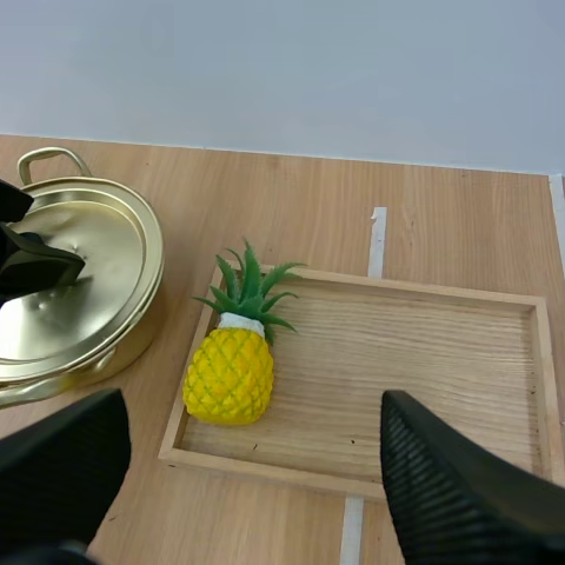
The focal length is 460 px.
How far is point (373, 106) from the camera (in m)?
0.403
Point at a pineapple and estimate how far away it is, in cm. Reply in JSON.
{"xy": [230, 371], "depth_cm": 28.5}
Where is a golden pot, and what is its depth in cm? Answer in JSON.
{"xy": [55, 340], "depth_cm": 29.6}
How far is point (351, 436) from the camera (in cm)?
31.8
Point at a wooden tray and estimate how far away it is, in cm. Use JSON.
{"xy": [469, 352], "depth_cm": 34.4}
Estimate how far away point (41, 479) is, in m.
0.080
